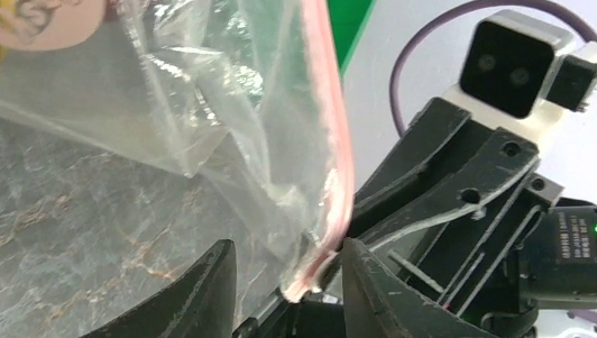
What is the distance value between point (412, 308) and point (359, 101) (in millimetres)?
671

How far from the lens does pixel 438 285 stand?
208mm

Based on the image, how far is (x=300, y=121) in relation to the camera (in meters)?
0.159

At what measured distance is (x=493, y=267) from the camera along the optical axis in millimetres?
226

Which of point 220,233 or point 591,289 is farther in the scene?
point 220,233

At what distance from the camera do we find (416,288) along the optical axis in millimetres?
209

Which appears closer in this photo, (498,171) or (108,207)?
(498,171)

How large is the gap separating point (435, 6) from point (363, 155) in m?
0.237

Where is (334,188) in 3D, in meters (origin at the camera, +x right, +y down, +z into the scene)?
(0.012, 0.006, 0.162)

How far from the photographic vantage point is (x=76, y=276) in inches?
8.86

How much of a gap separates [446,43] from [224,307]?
0.658 metres

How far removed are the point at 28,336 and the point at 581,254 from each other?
28.2 cm

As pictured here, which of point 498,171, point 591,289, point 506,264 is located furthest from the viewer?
point 506,264

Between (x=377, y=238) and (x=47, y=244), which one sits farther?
(x=47, y=244)

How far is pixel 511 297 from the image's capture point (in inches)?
12.41

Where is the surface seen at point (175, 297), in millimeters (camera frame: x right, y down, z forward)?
(-25, 26, 98)

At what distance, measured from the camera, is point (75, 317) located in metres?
0.224

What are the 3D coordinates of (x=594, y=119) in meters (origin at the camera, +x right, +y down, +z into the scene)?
(0.396, -0.066, 0.653)

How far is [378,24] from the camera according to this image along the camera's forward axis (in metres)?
0.723

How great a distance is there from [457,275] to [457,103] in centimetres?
9.3

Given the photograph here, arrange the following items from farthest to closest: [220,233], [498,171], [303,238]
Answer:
[220,233]
[498,171]
[303,238]

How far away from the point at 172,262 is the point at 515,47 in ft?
0.744

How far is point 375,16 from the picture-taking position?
72.3 cm
